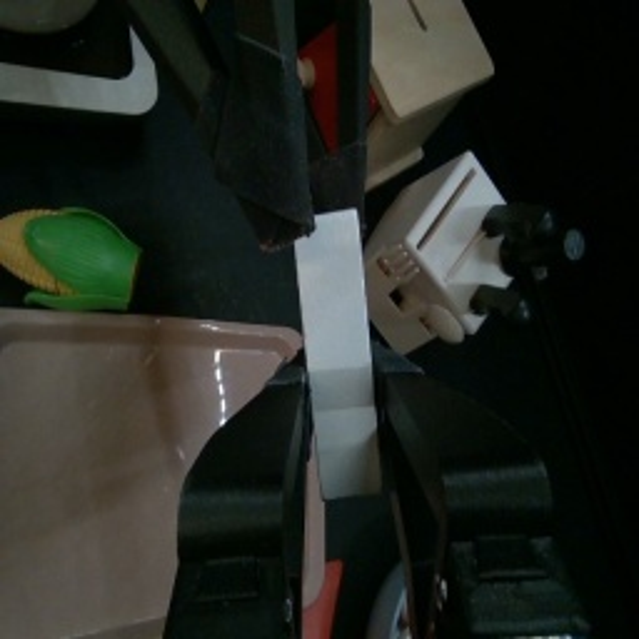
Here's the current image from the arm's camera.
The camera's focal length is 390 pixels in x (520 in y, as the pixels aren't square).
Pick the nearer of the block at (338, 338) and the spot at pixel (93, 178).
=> block at (338, 338)
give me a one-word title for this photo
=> grasp
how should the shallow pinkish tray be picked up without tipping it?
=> grip it firmly by the rim and keep it level as you lift.
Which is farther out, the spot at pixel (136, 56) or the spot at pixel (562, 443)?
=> spot at pixel (562, 443)
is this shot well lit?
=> no, it's pretty dim, with the right side fading almost to black.
